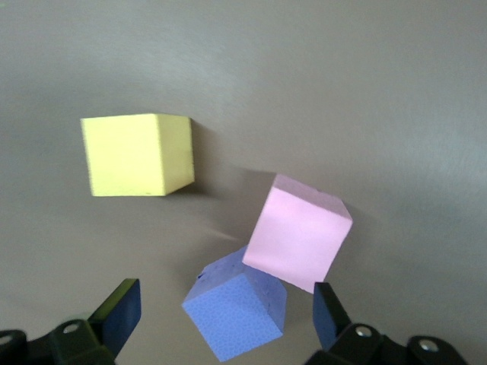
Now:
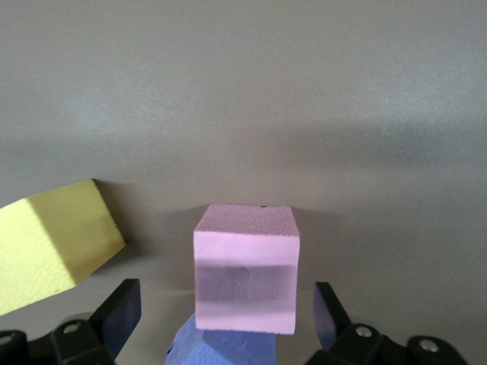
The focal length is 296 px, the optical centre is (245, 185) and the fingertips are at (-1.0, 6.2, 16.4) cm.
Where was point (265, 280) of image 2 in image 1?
[311, 244]
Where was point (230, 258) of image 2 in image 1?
[291, 217]
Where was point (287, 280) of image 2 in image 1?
[328, 251]
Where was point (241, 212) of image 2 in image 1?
[304, 188]
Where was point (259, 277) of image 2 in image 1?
[307, 241]
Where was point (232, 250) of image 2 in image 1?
[296, 212]
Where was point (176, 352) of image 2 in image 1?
[209, 278]
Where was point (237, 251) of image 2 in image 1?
[299, 214]
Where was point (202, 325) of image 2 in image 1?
[247, 260]
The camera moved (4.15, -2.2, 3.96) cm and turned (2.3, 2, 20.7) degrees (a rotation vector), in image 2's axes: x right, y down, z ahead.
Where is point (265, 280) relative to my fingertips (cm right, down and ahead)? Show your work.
Same point in image 1: (311, 244)
Lens distortion: small
Without the rotation = (311, 244) rotated by (-2.3, -2, -20.7) degrees = (320, 230)
Parallax in x = 320 - 265 = 55 px
Pixels from centre = 320 - 245 = 75 px
Depth = (focal length * move right - pixels from centre * move ahead) / parallax = (296 * 4.15 - 75 * 3.96) / 55 = (1228.4 - 297) / 55 = 931.4 / 55 = 16.9 cm
Right of the camera = (x - centre x) * depth / focal length = (265 - 245) * 16.9 / 296 = 1.1 cm
Down from the camera = (y - centre y) * depth / focal length = (280 - 185) * 16.9 / 296 = 5.4 cm
From the fingertips = (right, down, depth) - fingertips = (1.1, 5.4, 16.9) - (-1.0, 6.2, 16.4) = (2.1, -0.8, 0.5) cm
Between the fingers? maybe
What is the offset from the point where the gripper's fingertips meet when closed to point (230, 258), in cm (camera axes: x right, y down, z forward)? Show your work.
Same point in image 1: (291, 217)
Lens distortion: small
Without the rotation = (291, 217) rotated by (-2.3, -2, -20.7) degrees = (291, 212)
Parallax in x = 291 - 230 = 61 px
Pixels from centre = 291 - 245 = 46 px
Depth = (focal length * move right - pixels from centre * move ahead) / parallax = (296 * 4.15 - 46 * 3.96) / 61 = (1228.4 - 182.16) / 61 = 1046.24 / 61 = 17.2 cm
Right of the camera = (x - centre x) * depth / focal length = (230 - 245) * 17.2 / 296 = -0.9 cm
Down from the camera = (y - centre y) * depth / focal length = (258 - 185) * 17.2 / 296 = 4.2 cm
From the fingertips = (right, down, depth) - fingertips = (-0.9, 4.2, 17.2) - (-1.0, 6.2, 16.4) = (0.1, -2.0, 0.8) cm
Between the fingers? no
